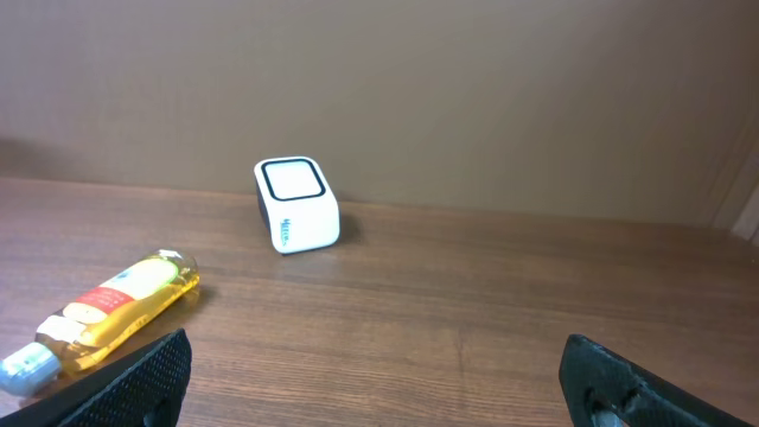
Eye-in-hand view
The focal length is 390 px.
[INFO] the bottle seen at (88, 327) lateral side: left
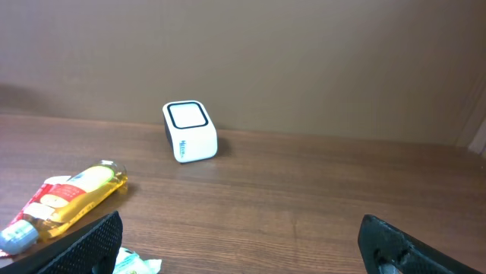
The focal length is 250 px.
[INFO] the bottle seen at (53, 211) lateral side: left
